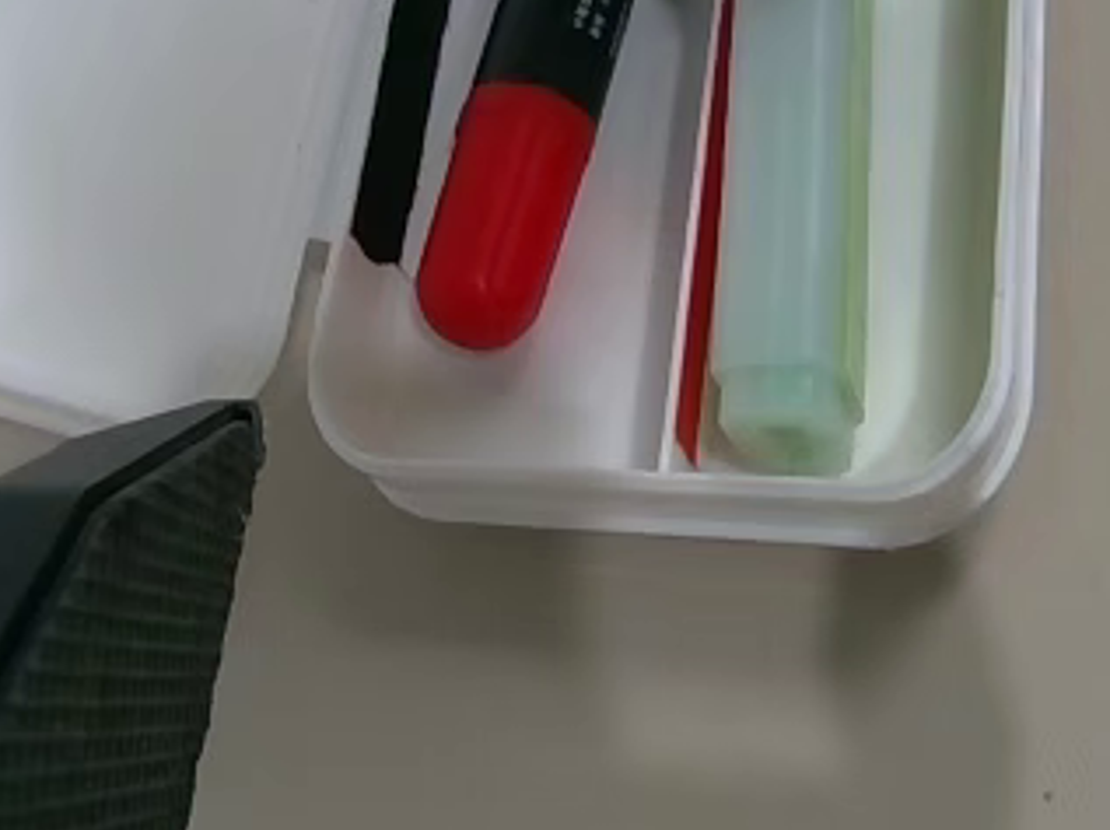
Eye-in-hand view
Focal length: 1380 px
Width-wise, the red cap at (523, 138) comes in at 1.5 centimetres.
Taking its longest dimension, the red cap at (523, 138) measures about 3.1 centimetres.
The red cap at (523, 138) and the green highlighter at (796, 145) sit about 3.2 centimetres from each other.
